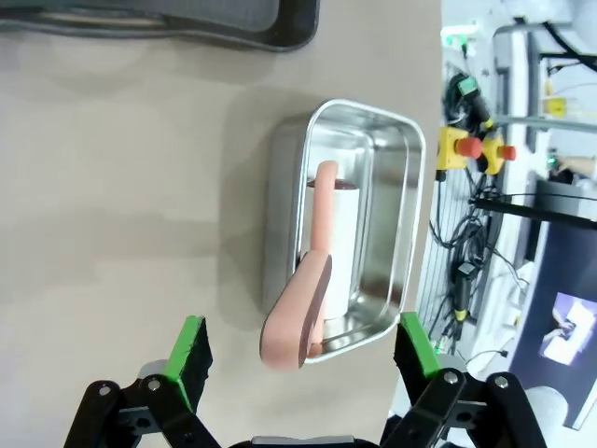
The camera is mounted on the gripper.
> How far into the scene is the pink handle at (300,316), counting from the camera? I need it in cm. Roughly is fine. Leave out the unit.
14
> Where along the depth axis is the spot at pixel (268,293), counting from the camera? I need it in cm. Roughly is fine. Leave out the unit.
25
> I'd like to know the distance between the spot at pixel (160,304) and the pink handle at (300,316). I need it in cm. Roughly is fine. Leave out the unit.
12
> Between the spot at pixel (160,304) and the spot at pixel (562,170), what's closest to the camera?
spot at pixel (160,304)
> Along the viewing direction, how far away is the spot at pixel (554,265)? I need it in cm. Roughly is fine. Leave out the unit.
74
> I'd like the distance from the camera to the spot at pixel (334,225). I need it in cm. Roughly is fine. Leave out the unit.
24
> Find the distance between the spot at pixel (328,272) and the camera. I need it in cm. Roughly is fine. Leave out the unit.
21
